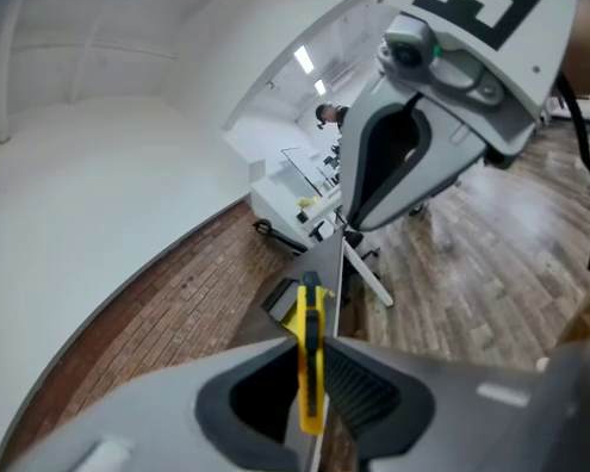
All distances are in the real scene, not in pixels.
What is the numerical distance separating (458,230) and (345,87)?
214.36 inches

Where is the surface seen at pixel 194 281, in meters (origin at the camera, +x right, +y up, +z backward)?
(-0.666, -0.296, -1.088)

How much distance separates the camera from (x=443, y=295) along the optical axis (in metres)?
0.960

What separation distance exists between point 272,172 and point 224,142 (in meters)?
0.894

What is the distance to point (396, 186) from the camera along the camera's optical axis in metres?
0.108

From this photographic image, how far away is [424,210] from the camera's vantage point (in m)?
1.774

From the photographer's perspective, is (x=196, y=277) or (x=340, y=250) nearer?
(x=340, y=250)

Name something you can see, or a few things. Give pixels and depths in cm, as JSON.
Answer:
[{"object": "utility knife", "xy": [309, 359], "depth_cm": 10.5}]

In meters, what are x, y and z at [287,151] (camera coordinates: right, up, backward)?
(-0.123, 1.399, -2.878)

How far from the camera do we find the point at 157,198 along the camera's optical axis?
105.9 centimetres

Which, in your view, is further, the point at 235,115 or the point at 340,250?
the point at 235,115

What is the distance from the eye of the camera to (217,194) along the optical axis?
1.493 m

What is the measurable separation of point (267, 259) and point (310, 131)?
16.698 ft

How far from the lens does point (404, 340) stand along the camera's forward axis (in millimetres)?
946

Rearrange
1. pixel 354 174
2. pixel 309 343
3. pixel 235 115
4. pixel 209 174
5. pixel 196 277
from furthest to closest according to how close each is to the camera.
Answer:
pixel 235 115 → pixel 209 174 → pixel 196 277 → pixel 354 174 → pixel 309 343

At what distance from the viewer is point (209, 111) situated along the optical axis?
5.429 ft

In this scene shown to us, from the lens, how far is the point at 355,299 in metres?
1.595

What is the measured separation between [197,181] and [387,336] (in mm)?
1904
